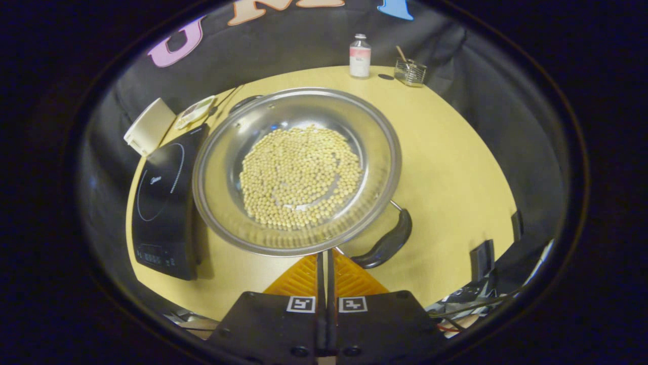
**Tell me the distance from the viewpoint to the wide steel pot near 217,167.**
It's roughly 20.8 cm from the lens.

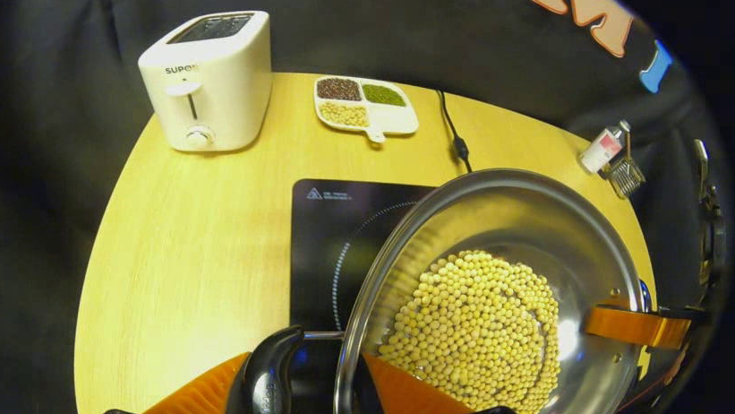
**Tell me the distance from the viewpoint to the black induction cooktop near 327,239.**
It's roughly 23.6 cm from the lens.

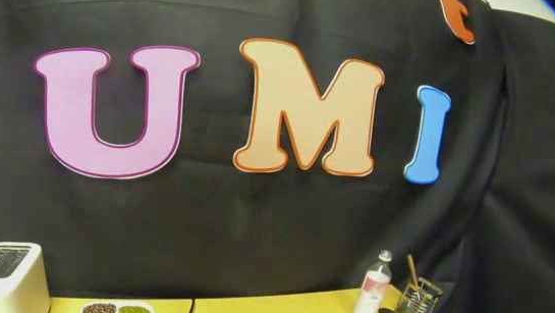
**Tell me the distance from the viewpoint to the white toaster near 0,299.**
It's roughly 26.8 cm from the lens.

